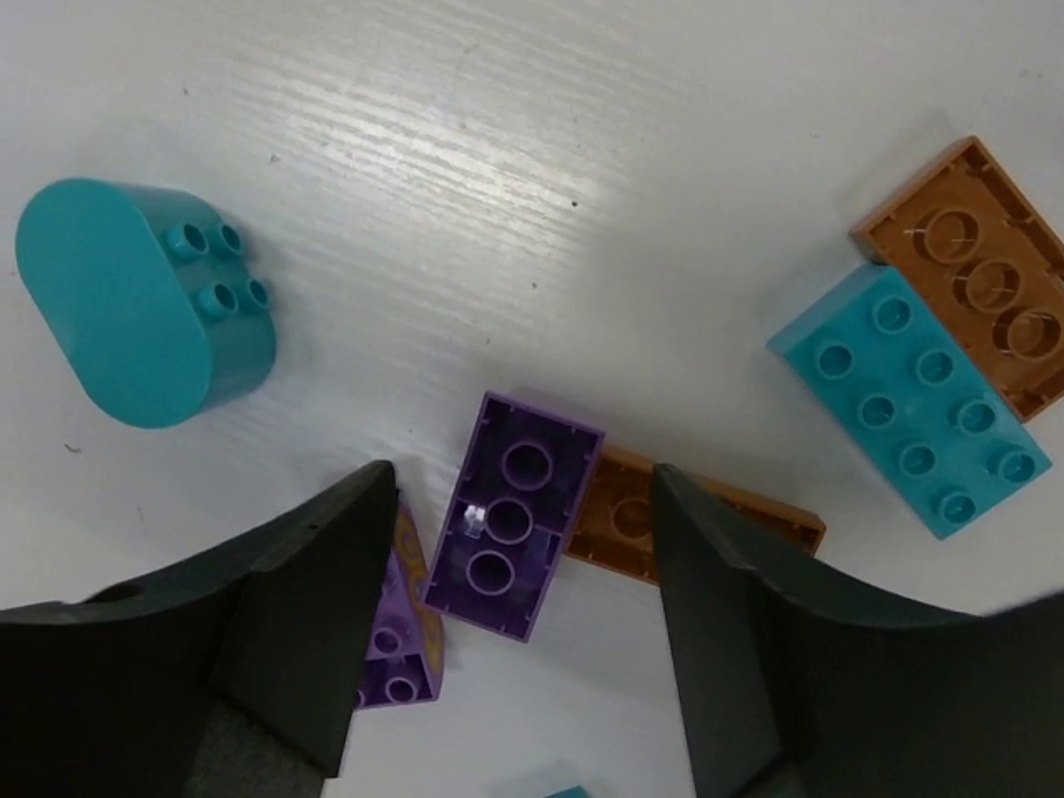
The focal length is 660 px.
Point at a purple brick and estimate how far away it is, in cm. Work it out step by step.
Location: (511, 536)
Endpoints: (452, 497), (568, 538)
Size in the image = √((568 − 452)² + (538 − 497)²) = 123 px
Real size ≈ 3.2 cm
Depth = focal length × real size / size in the image = 660 × 3.2 / 123 = 17.2 cm
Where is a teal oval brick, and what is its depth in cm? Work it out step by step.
Location: (142, 306)
Endpoints: (93, 180), (207, 408)
Size in the image = √((207 − 93)² + (408 − 180)²) = 255 px
Real size ≈ 5.9 cm
Depth = focal length × real size / size in the image = 660 × 5.9 / 255 = 15.3 cm
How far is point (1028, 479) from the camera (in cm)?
15.3
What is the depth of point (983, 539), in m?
0.18
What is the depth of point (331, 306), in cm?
18.3
